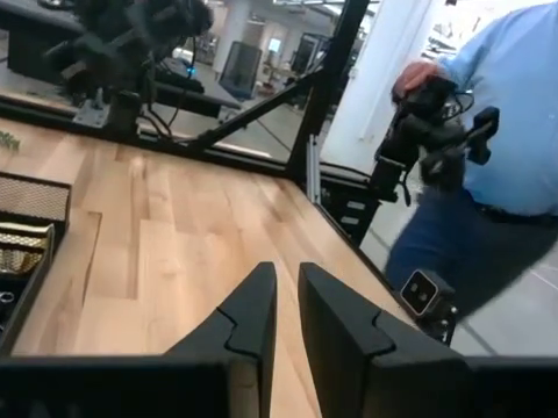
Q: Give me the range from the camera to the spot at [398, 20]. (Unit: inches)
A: Around 145.1 inches.
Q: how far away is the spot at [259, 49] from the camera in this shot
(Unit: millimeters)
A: About 3954 millimeters from the camera.
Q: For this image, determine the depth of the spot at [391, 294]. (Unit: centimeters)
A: The camera is 51.6 centimeters from the spot at [391, 294].
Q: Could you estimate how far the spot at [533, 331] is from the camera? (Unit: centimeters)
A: Approximately 219.3 centimeters.
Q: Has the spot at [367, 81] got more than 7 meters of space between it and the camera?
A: nope
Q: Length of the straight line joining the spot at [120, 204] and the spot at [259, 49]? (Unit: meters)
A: About 3.853 meters.
